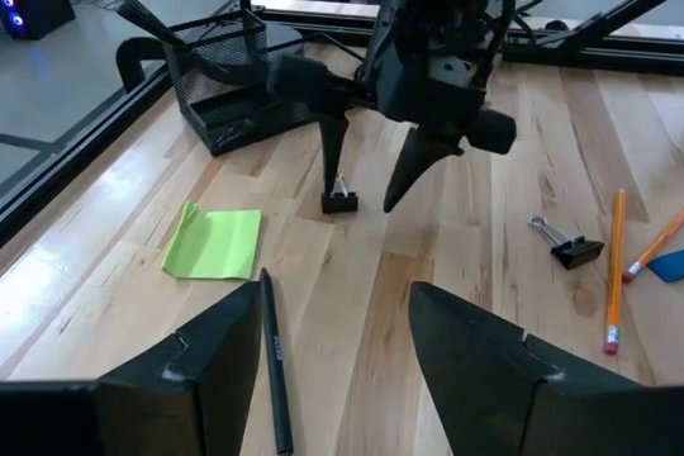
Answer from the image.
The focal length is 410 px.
by how far is the black pen above or below the gripper axis in the wrist cam image
down 0.140 meters
How far do the arm's fingertips sit from the orange pencil at pixel (x=654, y=246)?
0.354 meters
Which way, and how far, should the hand shift sideways to be centered on the black pen?
left 0.025 meters
